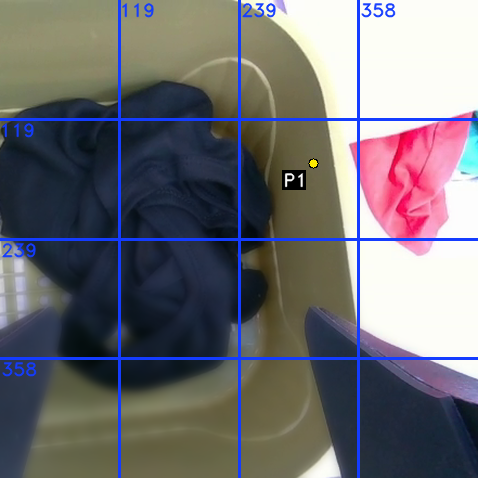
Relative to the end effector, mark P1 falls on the right.
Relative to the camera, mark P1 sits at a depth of 24.5 cm.
